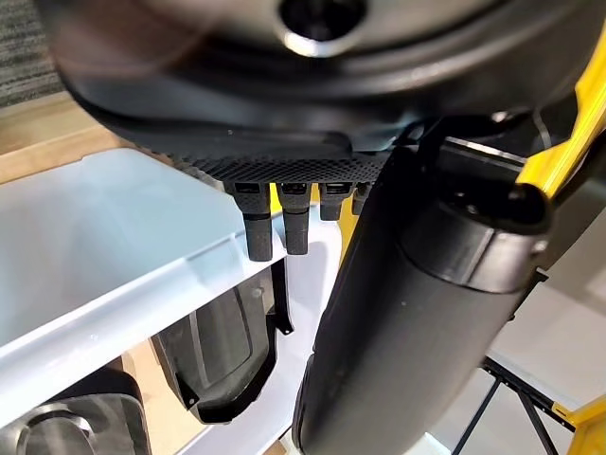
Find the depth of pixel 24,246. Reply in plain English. Measured from the camera, pixel 24,246 is 18.7 cm away.
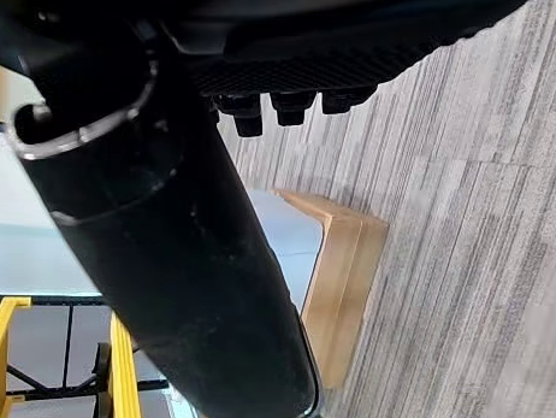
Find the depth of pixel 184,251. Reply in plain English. Measured from the camera, pixel 184,251 is 6.3 cm away.
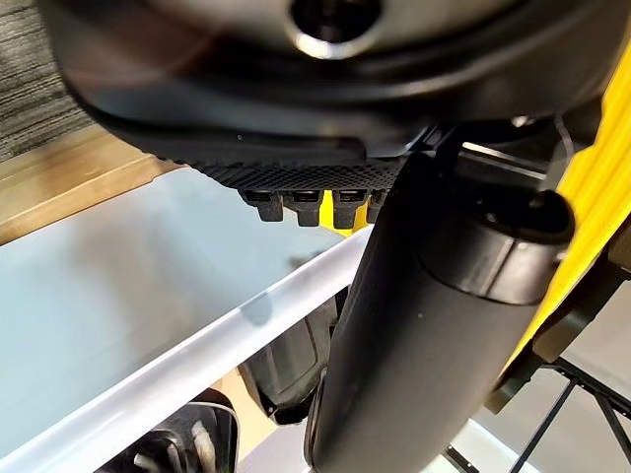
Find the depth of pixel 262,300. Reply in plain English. Measured from the camera, pixel 262,300 is 19.3 cm away.
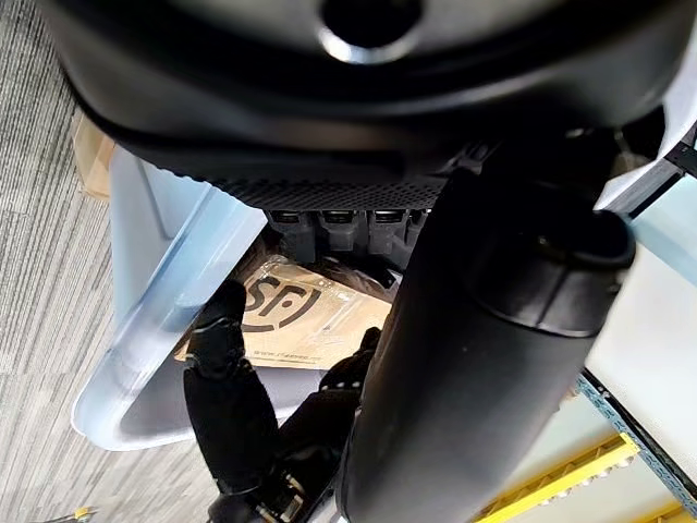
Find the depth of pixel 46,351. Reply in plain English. Measured from the camera, pixel 46,351 is 69.9 cm away.
